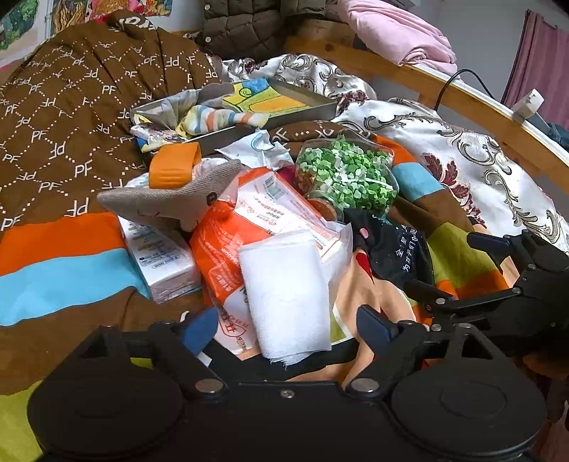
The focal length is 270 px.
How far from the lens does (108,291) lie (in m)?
0.186

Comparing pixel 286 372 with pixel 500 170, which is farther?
pixel 500 170

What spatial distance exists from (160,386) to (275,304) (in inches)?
5.07

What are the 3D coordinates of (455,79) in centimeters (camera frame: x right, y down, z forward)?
(35.2, -35.1, 39.9)

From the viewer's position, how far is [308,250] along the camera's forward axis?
195 millimetres

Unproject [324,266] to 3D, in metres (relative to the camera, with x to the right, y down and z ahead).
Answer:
(0.028, 0.017, 0.213)

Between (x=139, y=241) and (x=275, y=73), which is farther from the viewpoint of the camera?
(x=275, y=73)

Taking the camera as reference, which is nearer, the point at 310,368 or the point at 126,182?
the point at 310,368

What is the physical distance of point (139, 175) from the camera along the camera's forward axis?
1.048ft

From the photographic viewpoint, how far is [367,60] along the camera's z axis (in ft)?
1.650

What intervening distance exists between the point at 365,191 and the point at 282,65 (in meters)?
0.480

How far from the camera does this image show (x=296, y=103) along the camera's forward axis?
0.509 m

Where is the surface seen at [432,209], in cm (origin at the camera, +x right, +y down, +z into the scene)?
(18.5, -4.5, 30.6)

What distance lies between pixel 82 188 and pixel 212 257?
22.7 cm

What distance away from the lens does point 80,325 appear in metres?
0.149

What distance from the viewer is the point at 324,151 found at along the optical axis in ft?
1.083

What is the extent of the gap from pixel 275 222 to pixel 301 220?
0.083 feet

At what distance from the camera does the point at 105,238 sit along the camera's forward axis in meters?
0.229

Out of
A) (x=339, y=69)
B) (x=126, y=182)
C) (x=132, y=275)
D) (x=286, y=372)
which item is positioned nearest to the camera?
(x=286, y=372)

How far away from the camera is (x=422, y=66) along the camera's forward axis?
0.438 m

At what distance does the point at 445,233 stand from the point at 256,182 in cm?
22.7

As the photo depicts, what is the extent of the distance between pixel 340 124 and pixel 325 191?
181 mm

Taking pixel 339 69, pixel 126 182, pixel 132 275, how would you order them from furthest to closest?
1. pixel 339 69
2. pixel 126 182
3. pixel 132 275
